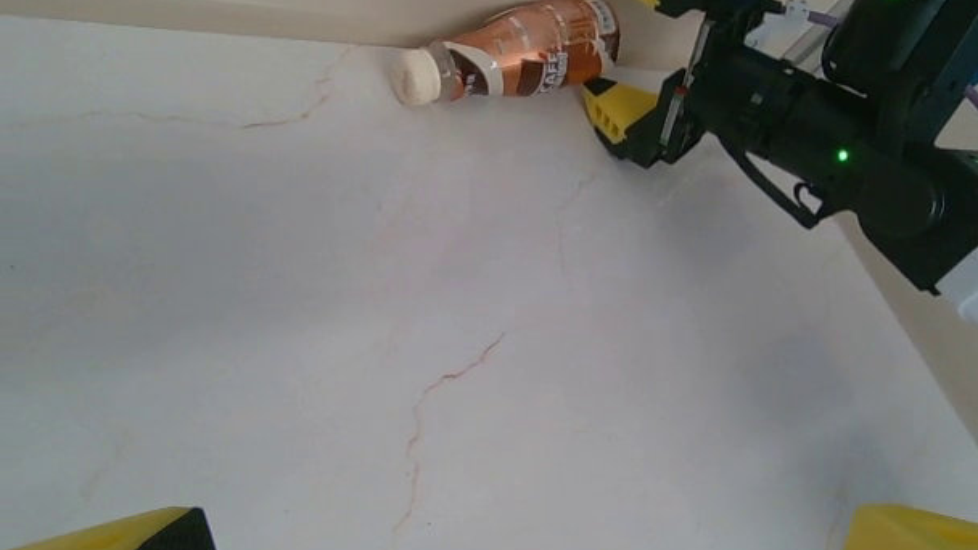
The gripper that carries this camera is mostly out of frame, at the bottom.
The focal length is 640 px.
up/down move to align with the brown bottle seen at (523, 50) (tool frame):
up by 1.7 inches
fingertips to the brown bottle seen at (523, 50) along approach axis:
14.6 inches
